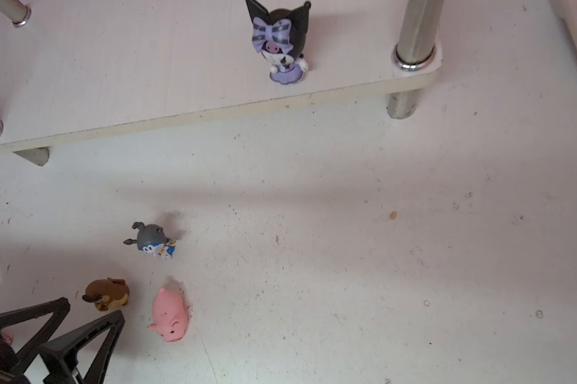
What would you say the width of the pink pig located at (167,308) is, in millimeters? 35mm
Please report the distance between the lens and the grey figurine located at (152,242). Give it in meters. 0.308m
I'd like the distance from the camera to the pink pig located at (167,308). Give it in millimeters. 300mm
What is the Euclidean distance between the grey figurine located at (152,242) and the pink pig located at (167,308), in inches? 2.5in
